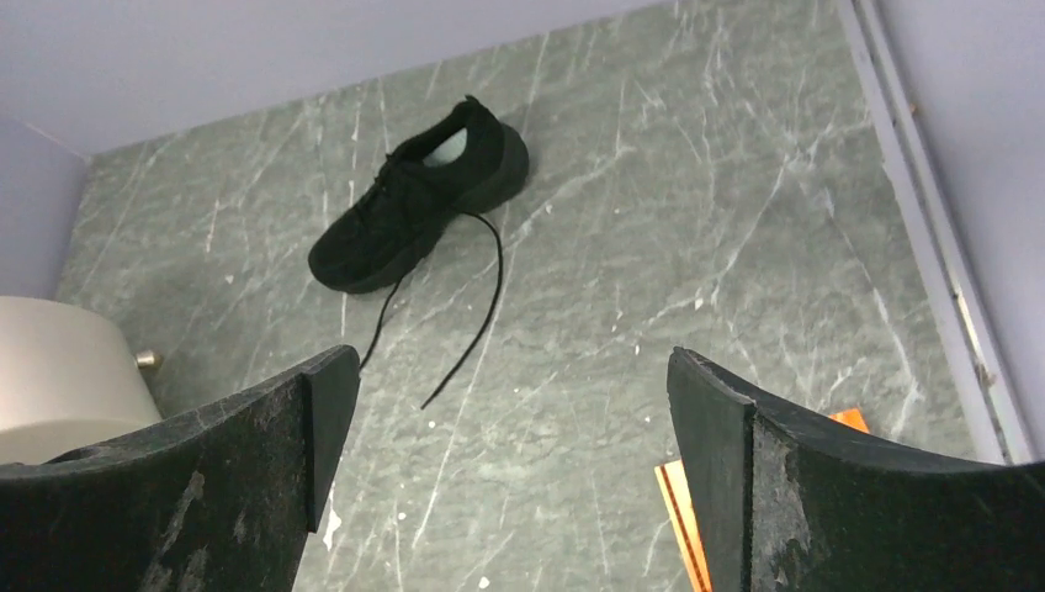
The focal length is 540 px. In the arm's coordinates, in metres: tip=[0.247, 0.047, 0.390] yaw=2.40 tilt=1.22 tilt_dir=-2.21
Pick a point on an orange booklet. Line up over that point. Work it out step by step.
Orange booklet: at (669, 471)
Where the gripper would land: (637, 445)
Gap right in the picture ~ 0.029 m
Gap up in the picture ~ -0.024 m
Picture right, in the arm's axes = (cos(yaw), sin(yaw)) = (cos(2.40), sin(2.40)) = (-0.737, 0.675)
Picture up, in the arm's axes = (-sin(yaw), cos(yaw)) = (-0.675, -0.737)
Move = gap right * picture right + gap up * picture up = 0.029 * (-0.737, 0.675) + (-0.024) * (-0.675, -0.737) = (-0.005, 0.037) m
Target = tip + move = (0.247, 0.047) + (-0.005, 0.037) = (0.242, 0.084) m
Distance to move = sqrt((-0.005)**2 + 0.037**2) = 0.037 m
Lined up before the move (within 0.02 m)? 0.037 >= 0.02, so no
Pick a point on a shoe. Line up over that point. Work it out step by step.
Shoe: at (455, 172)
Where the gripper would land: (637, 445)
Gap right in the picture ~ -0.164 m
Gap up in the picture ~ 0.270 m
Picture right, in the arm's axes = (cos(yaw), sin(yaw)) = (cos(2.40), sin(2.40)) = (-0.737, 0.675)
Picture up, in the arm's axes = (-sin(yaw), cos(yaw)) = (-0.675, -0.737)
Move = gap right * picture right + gap up * picture up = -0.164 * (-0.737, 0.675) + 0.270 * (-0.675, -0.737) = (-0.061, -0.310) m
Target = tip + move = (0.247, 0.047) + (-0.061, -0.310) = (0.186, -0.263) m
Distance to move = sqrt((-0.061)**2 + (-0.310)**2) = 0.316 m
Lined up before the move (within 0.02 m)? 0.316 >= 0.02, so no
